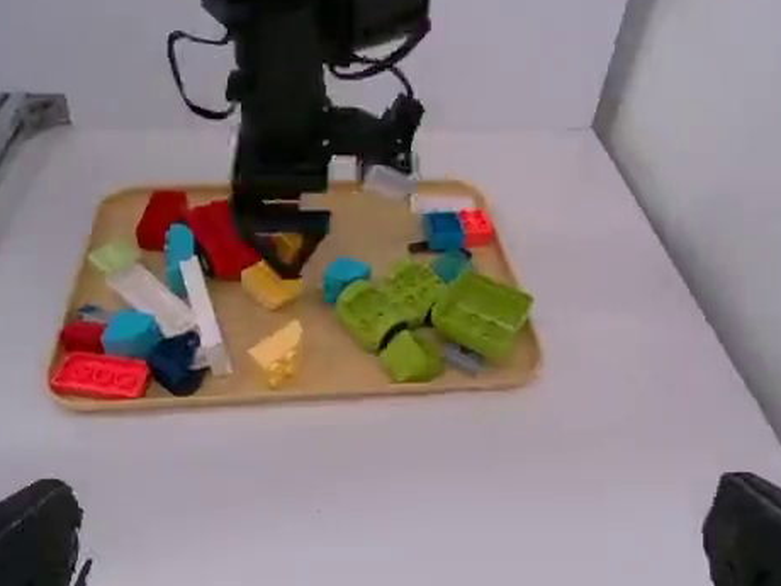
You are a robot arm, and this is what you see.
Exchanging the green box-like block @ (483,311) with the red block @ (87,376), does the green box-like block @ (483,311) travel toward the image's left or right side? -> left
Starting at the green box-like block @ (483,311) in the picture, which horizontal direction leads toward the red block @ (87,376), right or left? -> left
